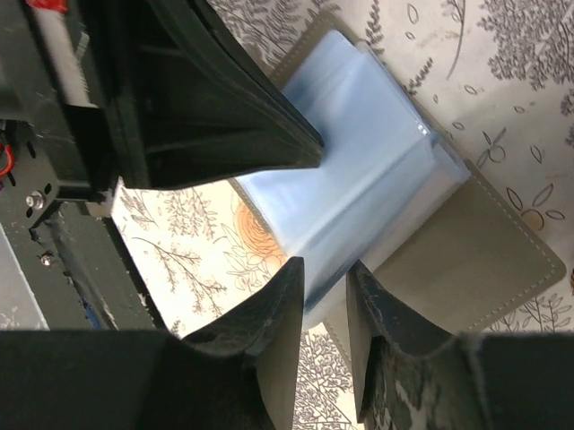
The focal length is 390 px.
Input: Estimate the distance from the camera to pixel x=356, y=303. Answer in mm.
Output: 106 millimetres.
Input: camera to pixel x=333, y=258 distance pls
Answer in mm.
Output: 182 millimetres.
Input: From the camera, how far is pixel x=492, y=287? Answer in mm.
Output: 162 millimetres.
Input: From the camera, how far is pixel x=471, y=139? Answer in mm.
Output: 160 millimetres.
Input: What is the distance between the camera and pixel x=291, y=80? Answer in mm.
Output: 200 millimetres.
Input: How far does the camera sit from pixel x=407, y=190? Answer in mm.
Output: 167 millimetres.
